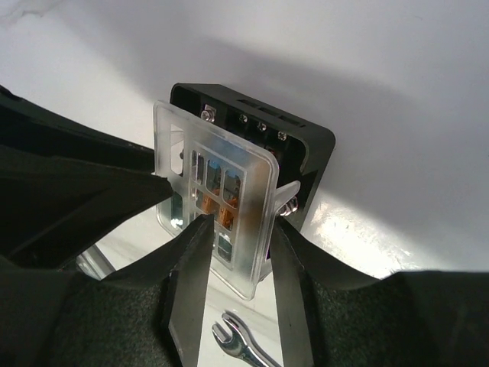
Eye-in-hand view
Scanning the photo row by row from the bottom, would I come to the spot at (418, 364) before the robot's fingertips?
yes
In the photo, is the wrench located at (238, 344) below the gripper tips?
yes
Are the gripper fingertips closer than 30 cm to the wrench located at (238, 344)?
yes
